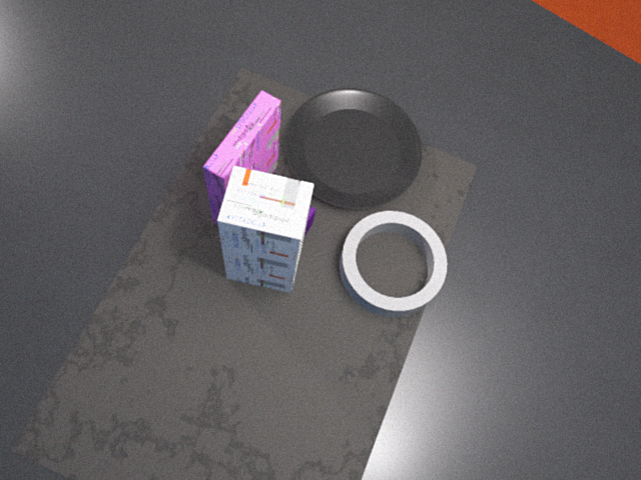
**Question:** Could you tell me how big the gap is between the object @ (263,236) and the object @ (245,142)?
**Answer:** 8 millimetres

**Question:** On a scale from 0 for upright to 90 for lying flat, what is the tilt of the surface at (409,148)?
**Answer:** 68 degrees

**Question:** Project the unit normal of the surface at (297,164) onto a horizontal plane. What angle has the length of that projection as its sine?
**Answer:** 23 degrees

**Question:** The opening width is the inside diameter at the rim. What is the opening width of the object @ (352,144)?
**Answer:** 141 millimetres

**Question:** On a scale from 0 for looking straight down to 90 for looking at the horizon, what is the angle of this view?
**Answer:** 22 degrees

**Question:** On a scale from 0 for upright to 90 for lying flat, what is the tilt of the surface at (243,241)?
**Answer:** 0 degrees

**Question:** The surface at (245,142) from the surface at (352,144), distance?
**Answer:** 171 millimetres

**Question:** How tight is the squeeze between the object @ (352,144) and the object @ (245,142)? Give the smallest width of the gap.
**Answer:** 10 millimetres

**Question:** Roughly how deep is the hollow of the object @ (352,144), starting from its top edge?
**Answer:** 8 millimetres

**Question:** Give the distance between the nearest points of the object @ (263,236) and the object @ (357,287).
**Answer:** 39 millimetres

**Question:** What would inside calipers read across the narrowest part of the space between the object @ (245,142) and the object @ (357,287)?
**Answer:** 102 millimetres

